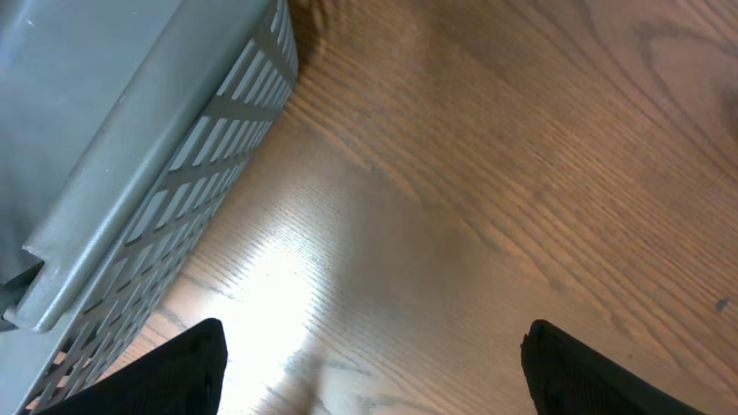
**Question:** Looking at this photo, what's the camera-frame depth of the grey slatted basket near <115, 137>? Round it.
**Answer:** The grey slatted basket near <115, 137> appears at a camera distance of 11 cm.

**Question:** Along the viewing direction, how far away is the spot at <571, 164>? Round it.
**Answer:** Looking through the camera, the spot at <571, 164> is about 37 cm away.

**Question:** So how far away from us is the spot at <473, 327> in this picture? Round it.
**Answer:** As far as I can tell, the spot at <473, 327> is 40 cm from the camera.

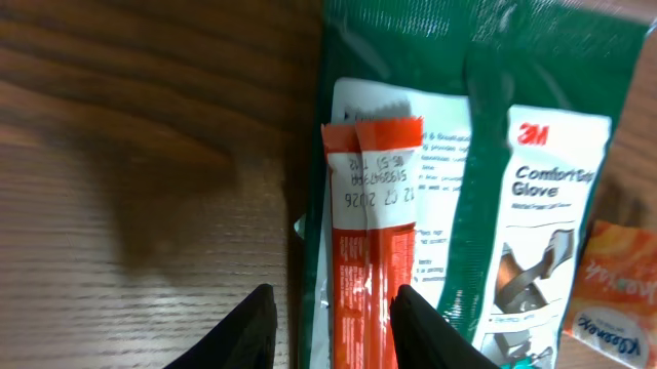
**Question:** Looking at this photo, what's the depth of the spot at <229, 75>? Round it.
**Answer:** The spot at <229, 75> appears at a camera distance of 12 cm.

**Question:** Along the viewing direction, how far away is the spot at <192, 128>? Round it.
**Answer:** Looking through the camera, the spot at <192, 128> is about 12 cm away.

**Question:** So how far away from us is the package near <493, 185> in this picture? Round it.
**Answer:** As far as I can tell, the package near <493, 185> is 12 cm from the camera.

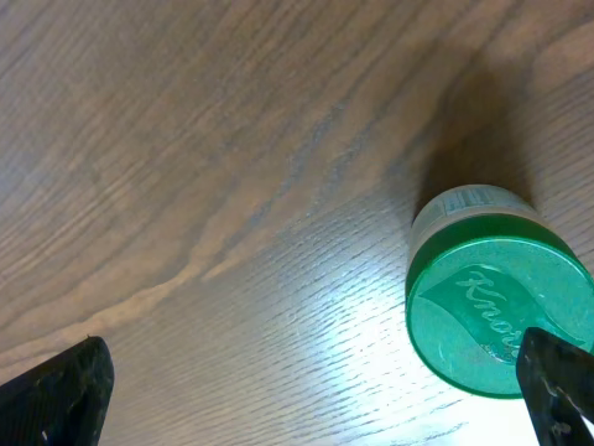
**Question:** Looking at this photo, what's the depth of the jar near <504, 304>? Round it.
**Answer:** The jar near <504, 304> appears at a camera distance of 14 cm.

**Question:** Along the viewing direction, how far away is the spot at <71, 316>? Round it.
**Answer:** Looking through the camera, the spot at <71, 316> is about 33 cm away.

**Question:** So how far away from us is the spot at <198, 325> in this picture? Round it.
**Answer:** As far as I can tell, the spot at <198, 325> is 29 cm from the camera.

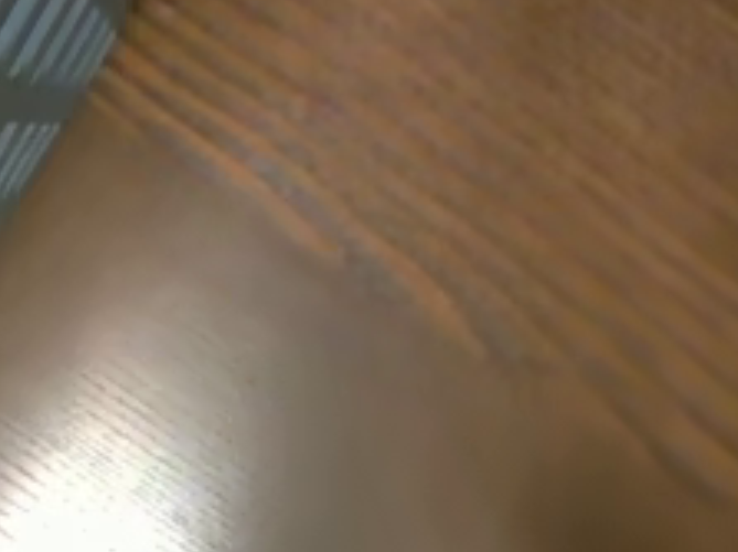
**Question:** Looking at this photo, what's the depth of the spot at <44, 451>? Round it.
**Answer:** The spot at <44, 451> appears at a camera distance of 37 cm.

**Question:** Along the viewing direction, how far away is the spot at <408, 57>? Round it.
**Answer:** Looking through the camera, the spot at <408, 57> is about 37 cm away.

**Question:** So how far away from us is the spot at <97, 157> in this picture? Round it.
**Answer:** As far as I can tell, the spot at <97, 157> is 37 cm from the camera.

